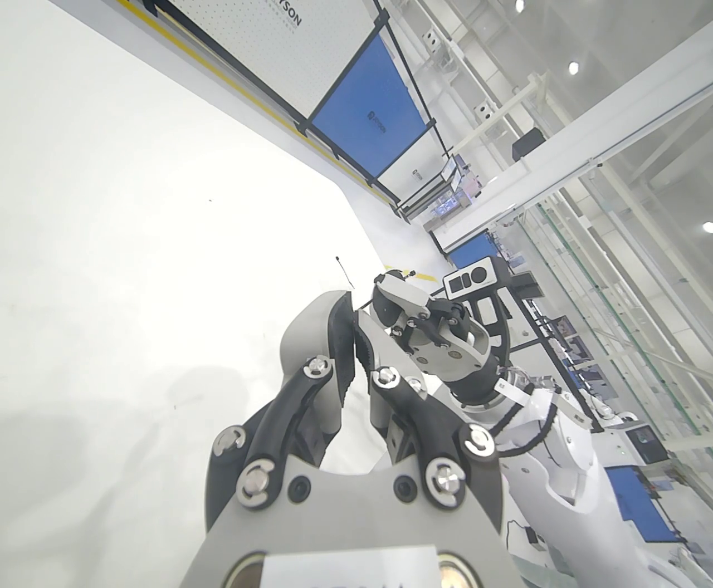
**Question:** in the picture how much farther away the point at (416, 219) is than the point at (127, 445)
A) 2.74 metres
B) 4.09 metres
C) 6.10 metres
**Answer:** B

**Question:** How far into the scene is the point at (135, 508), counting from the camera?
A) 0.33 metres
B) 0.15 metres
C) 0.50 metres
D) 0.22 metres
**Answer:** B

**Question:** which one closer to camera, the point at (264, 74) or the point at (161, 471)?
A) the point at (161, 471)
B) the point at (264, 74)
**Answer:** A

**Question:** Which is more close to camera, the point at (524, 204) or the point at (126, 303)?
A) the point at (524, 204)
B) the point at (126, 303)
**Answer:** B

